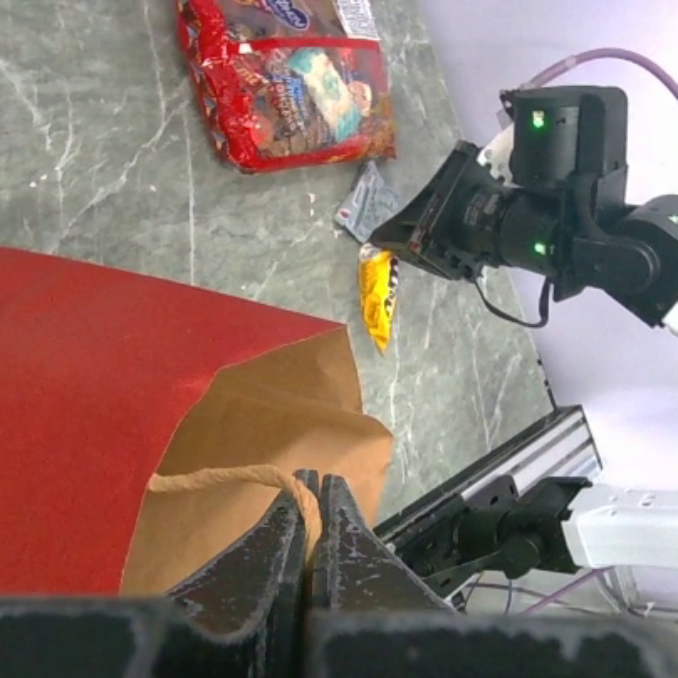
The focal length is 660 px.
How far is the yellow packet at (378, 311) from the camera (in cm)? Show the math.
Real span ≈ 9.5 cm
Endpoints: (378, 249), (378, 348)
Span in pixels = 348 − 249 = 99 px
Distance from the camera = focal length × real span / span in pixels = 660 × 9.5 / 99 = 63.3 cm
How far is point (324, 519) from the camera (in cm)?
11.2
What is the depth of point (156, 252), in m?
0.53
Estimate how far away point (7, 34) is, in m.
0.48
